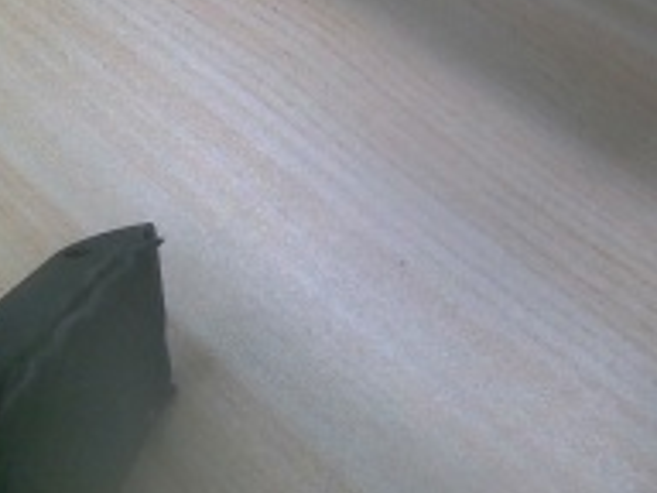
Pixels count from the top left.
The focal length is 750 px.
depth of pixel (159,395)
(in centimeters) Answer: Somewhere near 10.0 centimeters.
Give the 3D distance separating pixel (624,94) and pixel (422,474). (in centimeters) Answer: They're about 6.8 centimeters apart.
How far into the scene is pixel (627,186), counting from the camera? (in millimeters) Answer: Maybe 109 millimeters.
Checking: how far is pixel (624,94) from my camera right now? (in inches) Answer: It's roughly 4.6 inches from the lens.
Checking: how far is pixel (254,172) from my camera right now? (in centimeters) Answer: Somewhere near 11.6 centimeters.
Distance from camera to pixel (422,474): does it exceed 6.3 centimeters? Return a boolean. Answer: true
